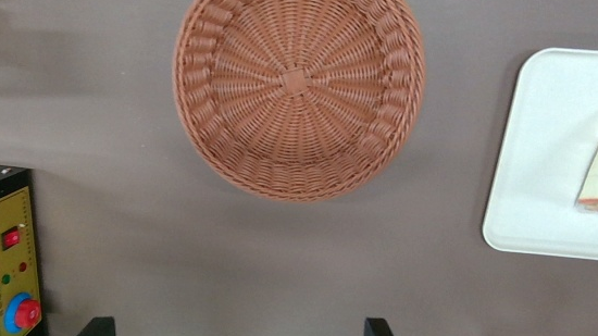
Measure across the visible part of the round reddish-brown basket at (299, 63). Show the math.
Physical span ≈ 28.6 cm
Edges: (174, 71), (423, 71)
Apparent span = 423 - 174 = 249 px
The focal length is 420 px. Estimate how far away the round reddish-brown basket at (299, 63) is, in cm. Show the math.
Distance = focal length × physical span / apparent span = 420 × 28.6 / 249 = 48.2 cm
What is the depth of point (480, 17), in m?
0.498
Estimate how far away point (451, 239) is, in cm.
58.8
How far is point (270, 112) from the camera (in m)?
0.545
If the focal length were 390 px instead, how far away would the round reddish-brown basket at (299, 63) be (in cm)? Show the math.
Distance = focal length × physical span / apparent span = 390 × 28.6 / 249 = 44.8 cm
